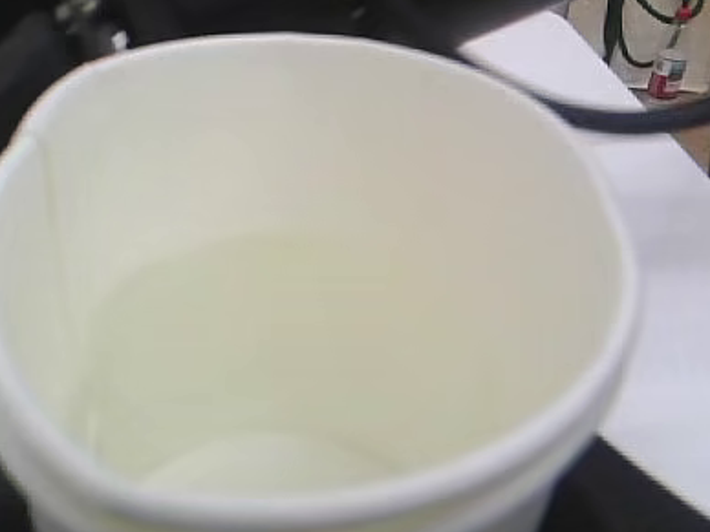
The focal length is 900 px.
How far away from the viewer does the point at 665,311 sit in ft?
0.941

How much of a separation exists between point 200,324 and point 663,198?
0.248m

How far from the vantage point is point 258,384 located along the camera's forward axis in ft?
0.480

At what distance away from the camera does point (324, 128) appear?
0.122 meters

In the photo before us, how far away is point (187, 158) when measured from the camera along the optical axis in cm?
11.9

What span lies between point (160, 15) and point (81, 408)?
0.272 feet

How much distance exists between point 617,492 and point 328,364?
0.060 m

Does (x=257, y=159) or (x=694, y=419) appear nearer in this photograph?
(x=257, y=159)

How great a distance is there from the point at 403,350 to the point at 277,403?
0.026 m

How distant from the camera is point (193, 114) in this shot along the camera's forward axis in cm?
11.6

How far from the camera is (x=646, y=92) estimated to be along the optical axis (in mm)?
2246

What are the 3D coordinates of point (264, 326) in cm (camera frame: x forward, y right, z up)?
(13.9, -1.4, -0.9)

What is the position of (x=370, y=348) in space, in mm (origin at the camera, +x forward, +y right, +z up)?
(139, 2, -13)

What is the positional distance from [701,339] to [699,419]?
3.5 cm

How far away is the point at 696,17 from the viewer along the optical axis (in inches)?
85.74

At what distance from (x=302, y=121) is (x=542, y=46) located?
13.95 inches

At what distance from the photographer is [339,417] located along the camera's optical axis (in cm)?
14.9

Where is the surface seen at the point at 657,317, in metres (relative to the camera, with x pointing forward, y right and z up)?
(0.284, 0.090, -0.015)

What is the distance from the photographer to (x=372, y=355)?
5.51 inches
